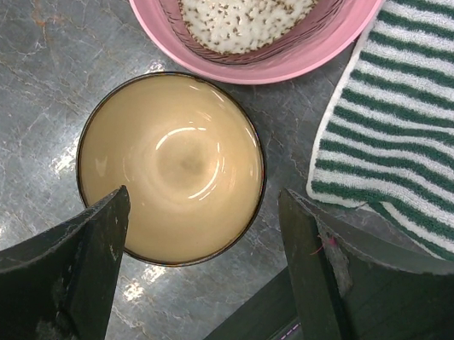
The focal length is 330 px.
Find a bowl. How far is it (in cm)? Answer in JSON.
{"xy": [171, 164], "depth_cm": 27.6}
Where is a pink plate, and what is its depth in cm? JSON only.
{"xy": [277, 62], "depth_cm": 25.3}
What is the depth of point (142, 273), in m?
0.297
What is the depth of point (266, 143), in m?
0.277
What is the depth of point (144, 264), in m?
0.296
